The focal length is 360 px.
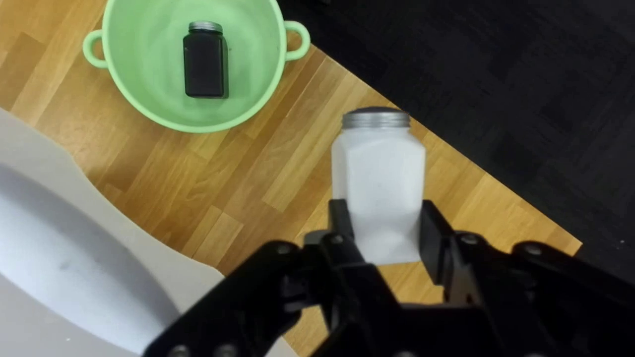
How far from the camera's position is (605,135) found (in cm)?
126.0

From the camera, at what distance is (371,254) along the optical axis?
0.16m

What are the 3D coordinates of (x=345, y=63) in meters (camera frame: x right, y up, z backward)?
(0.088, 0.370, -1.151)

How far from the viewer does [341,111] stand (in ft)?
1.28

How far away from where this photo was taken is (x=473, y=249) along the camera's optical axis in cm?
12.1

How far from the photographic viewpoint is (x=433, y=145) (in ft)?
1.32

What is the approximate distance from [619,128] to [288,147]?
1.39m

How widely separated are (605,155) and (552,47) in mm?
427

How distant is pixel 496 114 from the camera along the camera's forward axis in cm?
121.5

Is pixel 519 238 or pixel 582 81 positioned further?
pixel 582 81

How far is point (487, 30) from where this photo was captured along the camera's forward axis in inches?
46.03

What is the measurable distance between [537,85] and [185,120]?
1.24 m

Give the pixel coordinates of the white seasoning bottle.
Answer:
(378, 168)

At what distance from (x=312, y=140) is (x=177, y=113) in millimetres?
141

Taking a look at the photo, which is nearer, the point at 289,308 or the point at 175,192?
the point at 289,308

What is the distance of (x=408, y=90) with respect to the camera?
3.866ft

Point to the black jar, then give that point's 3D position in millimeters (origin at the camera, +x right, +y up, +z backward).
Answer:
[204,65], at (-104, 106, -335)

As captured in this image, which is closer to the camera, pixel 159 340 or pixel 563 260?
pixel 159 340

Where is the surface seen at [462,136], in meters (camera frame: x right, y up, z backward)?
(0.484, 0.147, -1.216)
